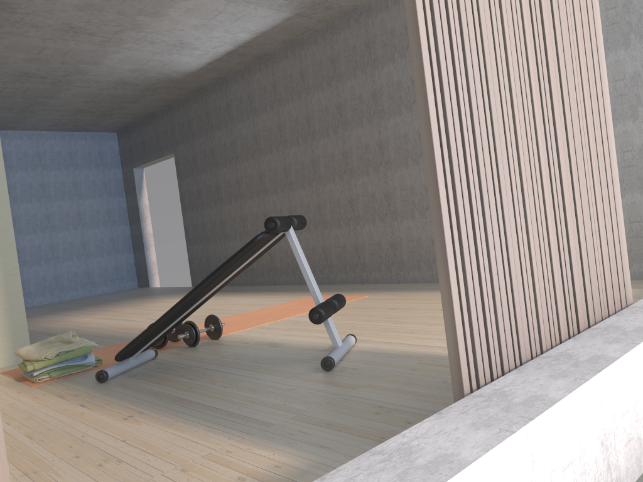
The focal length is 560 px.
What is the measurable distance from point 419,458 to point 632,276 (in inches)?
144

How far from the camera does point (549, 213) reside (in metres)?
1.61

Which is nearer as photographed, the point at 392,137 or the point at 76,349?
the point at 76,349

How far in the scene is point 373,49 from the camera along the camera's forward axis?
5.45m

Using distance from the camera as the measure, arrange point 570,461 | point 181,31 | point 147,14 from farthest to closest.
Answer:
point 181,31 > point 147,14 > point 570,461

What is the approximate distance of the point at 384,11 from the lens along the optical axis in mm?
5298

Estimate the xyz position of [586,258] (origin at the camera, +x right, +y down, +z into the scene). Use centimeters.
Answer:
(84, 6, 177)

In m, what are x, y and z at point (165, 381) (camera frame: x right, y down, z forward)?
(-0.78, 0.71, 2.79)

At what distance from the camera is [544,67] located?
166cm

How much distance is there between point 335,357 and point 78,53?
477 centimetres

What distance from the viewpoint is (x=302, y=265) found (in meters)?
2.80

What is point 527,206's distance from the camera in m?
1.52

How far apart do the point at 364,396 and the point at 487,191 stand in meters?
1.07

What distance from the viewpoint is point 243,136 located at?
714cm

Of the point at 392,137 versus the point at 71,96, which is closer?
the point at 392,137

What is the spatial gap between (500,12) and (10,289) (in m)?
3.62

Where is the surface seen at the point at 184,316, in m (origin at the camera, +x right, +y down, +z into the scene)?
(-0.77, 0.42, 3.11)

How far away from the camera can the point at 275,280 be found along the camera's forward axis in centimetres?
700

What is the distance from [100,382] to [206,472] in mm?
1537

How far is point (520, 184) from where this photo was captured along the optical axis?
153cm

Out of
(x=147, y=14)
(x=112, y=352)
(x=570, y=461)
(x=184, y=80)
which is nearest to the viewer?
(x=570, y=461)

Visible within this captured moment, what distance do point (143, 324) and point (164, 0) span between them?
283 cm

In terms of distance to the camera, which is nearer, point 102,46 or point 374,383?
point 374,383
